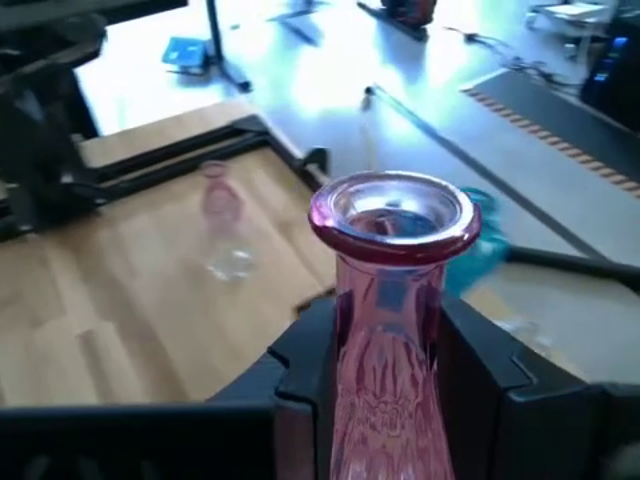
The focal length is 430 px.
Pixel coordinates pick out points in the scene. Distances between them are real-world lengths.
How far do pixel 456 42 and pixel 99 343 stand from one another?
325.5 cm

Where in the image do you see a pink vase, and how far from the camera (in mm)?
(388, 320), 91 mm

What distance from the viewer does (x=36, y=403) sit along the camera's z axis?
515 millimetres

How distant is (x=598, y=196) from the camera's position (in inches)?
80.65

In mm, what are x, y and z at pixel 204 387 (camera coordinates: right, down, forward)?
(-140, 179, 532)

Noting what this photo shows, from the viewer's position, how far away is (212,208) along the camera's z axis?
0.662 meters

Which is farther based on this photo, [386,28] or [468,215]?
[386,28]

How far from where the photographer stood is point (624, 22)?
2.292m

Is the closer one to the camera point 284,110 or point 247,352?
point 247,352

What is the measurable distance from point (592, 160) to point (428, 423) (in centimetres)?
261.2

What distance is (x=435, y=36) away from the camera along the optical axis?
3142 millimetres

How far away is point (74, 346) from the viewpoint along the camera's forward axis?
0.563 meters

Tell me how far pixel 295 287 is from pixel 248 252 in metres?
0.097

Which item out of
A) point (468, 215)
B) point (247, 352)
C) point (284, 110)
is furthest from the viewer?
point (284, 110)

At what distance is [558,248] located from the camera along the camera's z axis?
1.824 m

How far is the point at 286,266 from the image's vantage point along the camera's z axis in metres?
0.658

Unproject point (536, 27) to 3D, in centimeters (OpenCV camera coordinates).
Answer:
(170.4, -167.3, 329.0)

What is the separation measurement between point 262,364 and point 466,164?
2.293 meters
